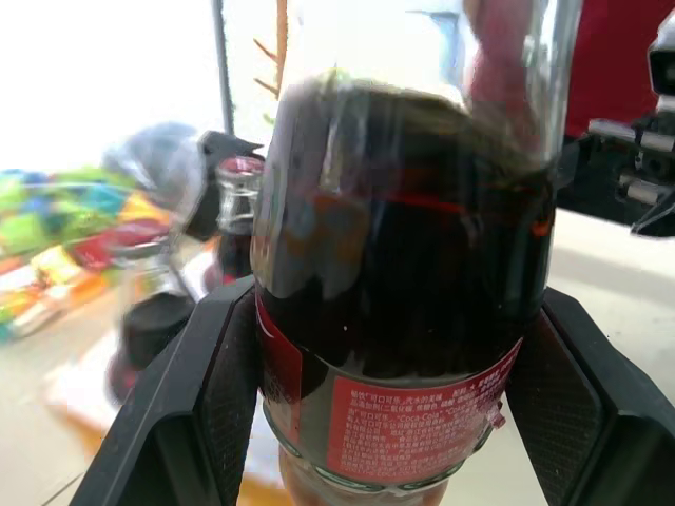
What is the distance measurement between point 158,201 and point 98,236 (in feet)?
0.260

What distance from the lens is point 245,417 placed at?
0.076 metres

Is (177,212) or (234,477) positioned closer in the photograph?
(234,477)

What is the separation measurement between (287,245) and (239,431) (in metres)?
0.035

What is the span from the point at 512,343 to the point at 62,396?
0.737 feet

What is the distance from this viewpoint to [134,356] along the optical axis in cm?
19.9

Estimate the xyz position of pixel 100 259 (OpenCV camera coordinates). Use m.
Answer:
(-0.232, 0.004, 0.406)

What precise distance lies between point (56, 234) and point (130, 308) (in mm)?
264

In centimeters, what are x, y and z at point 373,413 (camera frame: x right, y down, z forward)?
(0.6, 2.5, 6.6)

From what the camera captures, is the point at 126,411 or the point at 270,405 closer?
the point at 126,411

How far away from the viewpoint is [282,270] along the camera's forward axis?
67 mm

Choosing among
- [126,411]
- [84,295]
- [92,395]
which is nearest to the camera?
[126,411]

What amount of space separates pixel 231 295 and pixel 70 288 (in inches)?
14.97

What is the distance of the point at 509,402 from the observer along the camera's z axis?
8.3 centimetres

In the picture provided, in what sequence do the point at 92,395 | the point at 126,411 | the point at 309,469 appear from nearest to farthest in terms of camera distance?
the point at 126,411, the point at 309,469, the point at 92,395

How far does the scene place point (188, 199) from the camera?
0.460 metres

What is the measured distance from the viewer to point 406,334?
61 mm

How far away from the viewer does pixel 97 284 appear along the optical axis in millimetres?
400

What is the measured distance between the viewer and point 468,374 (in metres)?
0.065

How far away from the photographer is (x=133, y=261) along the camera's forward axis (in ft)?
0.613

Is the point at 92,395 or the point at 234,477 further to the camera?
the point at 92,395

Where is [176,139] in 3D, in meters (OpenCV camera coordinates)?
(-0.167, -0.121, 0.432)
